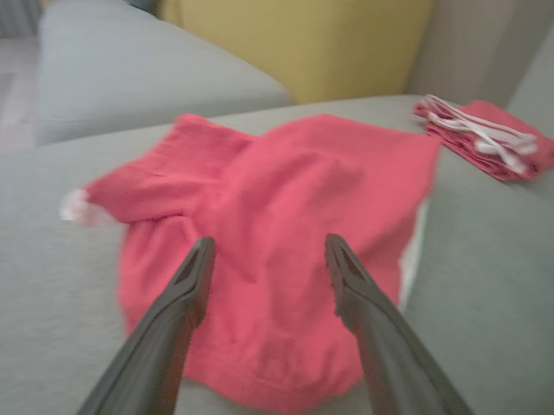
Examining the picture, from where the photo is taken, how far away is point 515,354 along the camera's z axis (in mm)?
200

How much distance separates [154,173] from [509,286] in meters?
0.31

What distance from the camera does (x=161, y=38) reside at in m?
0.89

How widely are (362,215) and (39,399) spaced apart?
220 mm

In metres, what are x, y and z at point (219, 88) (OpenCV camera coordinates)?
(-0.126, -0.262, 0.626)

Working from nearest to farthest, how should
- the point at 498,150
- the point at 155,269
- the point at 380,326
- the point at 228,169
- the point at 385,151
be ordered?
the point at 380,326 → the point at 155,269 → the point at 228,169 → the point at 385,151 → the point at 498,150

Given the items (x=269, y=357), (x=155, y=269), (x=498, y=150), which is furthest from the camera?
(x=498, y=150)

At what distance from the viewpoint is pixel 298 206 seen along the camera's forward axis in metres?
0.18

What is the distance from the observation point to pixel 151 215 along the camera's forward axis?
191 mm

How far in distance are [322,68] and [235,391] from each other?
69.3 centimetres

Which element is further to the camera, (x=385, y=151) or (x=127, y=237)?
(x=385, y=151)

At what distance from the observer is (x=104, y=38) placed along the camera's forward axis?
0.85 meters

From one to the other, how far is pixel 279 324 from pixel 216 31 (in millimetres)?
1199

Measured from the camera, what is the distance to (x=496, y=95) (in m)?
0.76

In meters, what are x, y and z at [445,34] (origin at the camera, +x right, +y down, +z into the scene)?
(0.418, -0.432, 0.711)

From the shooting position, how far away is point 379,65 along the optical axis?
0.70 meters

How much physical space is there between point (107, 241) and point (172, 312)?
0.18 m

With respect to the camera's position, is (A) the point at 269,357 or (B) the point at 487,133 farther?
(B) the point at 487,133

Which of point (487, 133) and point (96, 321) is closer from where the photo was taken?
point (96, 321)

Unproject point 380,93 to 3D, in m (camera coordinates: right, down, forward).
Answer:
(0.273, -0.302, 0.764)

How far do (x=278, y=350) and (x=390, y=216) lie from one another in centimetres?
12.1

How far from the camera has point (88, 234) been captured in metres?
0.22

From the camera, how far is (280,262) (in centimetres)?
16.4
